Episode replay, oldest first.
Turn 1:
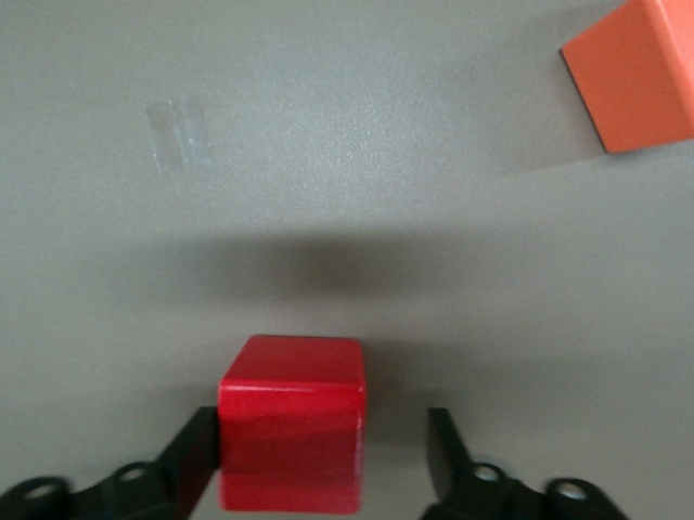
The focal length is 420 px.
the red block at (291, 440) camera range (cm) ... 14
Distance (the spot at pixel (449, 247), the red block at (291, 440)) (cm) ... 10
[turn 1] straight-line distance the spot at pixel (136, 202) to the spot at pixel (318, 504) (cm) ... 14
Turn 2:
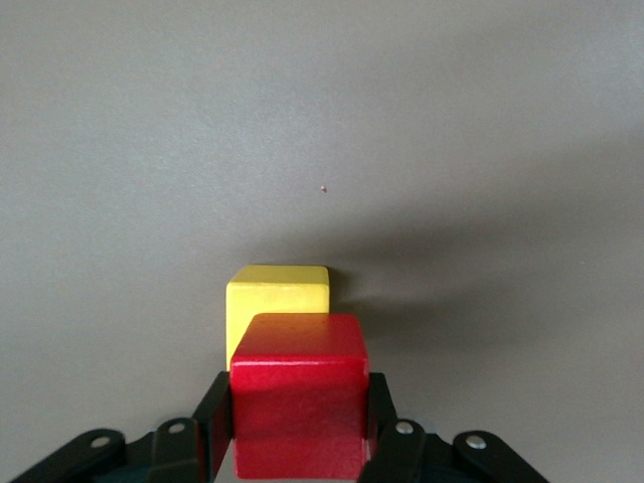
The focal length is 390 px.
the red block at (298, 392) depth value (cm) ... 14
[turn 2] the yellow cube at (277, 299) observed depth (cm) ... 19
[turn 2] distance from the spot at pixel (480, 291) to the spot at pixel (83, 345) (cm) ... 24
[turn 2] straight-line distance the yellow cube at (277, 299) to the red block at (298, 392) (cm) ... 6
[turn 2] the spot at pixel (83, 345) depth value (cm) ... 23
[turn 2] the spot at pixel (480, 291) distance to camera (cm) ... 23
